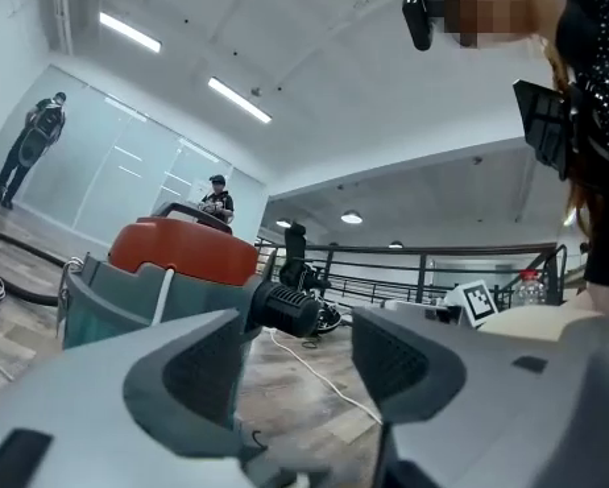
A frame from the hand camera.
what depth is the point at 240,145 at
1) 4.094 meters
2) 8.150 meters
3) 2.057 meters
1
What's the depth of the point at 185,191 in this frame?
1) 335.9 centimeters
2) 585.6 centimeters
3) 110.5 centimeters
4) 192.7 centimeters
1
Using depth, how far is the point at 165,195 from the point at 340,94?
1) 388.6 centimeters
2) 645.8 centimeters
1
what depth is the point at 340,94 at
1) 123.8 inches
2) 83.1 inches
1
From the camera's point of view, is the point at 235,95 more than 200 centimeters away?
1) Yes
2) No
1
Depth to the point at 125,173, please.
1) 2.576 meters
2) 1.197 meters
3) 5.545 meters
1
